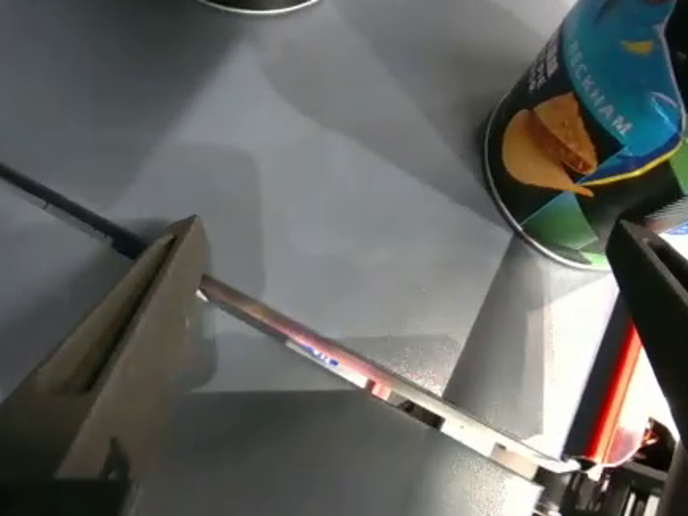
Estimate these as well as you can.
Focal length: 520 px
Camera distance of the can at (626, 124)? In millimetres, please. A rough figure will do. -> Close to 101 mm.
How far is the surface at (250, 392) from where the picture was taken? In millimetres, please. A rough figure will do. -> 132 mm.
Of the surface at (434, 86) and the surface at (21, 323), which is a longer way from the camera? -> The farther one is the surface at (434, 86).
Which is nearer to us in this shot, the surface at (463, 475) or the surface at (123, 380)? -> The surface at (123, 380).
